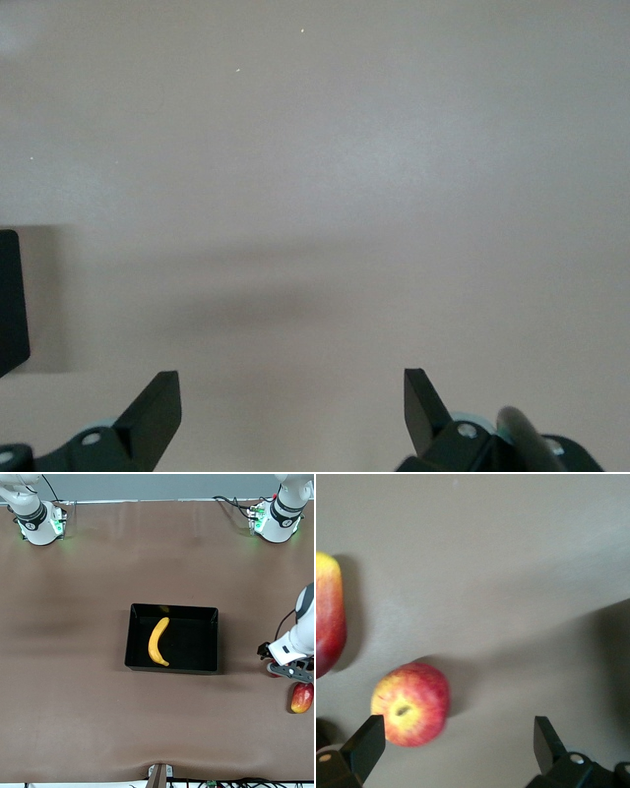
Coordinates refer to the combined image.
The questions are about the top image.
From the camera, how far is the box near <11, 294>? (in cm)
59.5 cm
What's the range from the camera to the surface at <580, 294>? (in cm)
59.7 cm
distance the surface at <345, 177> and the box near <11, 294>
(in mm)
557 mm
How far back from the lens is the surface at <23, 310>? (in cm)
62.4 cm
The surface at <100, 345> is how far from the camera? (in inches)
25.2 in
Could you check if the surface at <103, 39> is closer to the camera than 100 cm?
yep
